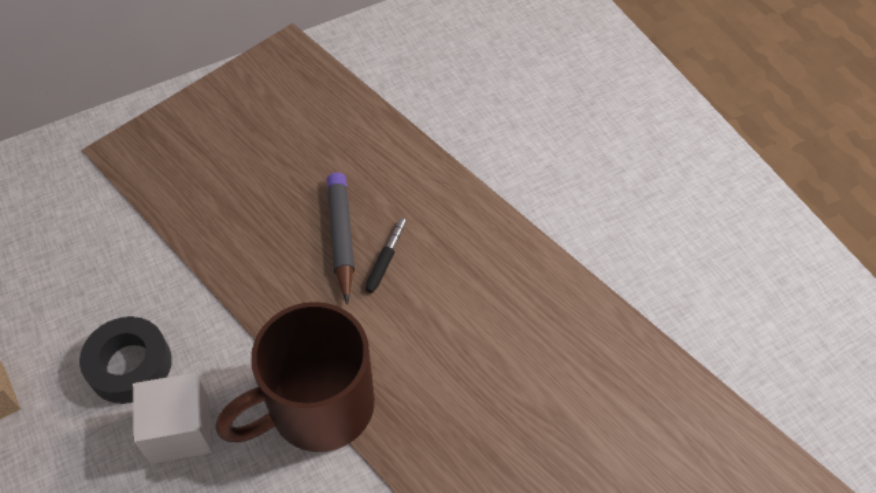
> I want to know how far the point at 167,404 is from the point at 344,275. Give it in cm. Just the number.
15.7
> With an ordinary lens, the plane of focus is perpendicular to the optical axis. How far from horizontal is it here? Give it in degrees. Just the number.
33
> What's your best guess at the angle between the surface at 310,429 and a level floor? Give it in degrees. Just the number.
89
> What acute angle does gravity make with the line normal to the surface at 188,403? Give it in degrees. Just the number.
0
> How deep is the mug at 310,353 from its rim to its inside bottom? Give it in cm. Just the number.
7.0
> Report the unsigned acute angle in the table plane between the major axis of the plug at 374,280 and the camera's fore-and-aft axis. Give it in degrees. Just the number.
20
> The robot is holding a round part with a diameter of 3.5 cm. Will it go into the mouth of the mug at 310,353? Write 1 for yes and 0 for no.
1
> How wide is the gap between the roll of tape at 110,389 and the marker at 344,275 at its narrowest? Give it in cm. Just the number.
12.9
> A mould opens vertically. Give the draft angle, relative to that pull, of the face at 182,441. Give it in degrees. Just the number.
0
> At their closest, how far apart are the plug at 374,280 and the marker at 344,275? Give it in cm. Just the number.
1.0
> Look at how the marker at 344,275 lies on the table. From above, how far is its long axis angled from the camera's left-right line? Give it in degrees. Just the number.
83
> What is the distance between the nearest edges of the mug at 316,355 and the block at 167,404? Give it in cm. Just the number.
1.2
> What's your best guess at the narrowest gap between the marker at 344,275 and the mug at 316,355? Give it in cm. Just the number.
3.9
